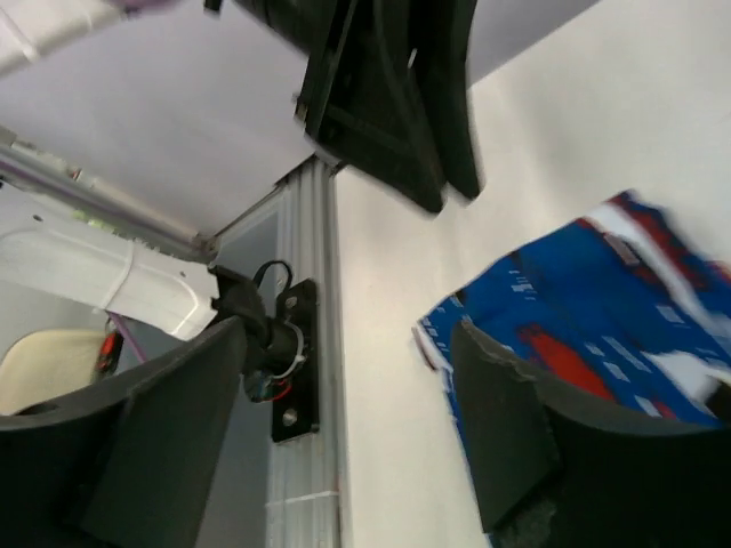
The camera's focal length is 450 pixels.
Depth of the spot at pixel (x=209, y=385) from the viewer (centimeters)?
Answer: 11.9 cm
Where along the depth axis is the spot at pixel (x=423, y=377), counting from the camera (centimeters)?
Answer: 42.5 cm
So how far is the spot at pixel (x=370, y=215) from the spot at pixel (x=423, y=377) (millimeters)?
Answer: 235 mm
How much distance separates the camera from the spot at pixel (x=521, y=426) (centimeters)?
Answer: 8.8 cm
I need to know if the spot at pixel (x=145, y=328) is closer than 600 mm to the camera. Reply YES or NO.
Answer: NO
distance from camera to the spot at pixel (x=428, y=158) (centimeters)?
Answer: 22.8 cm
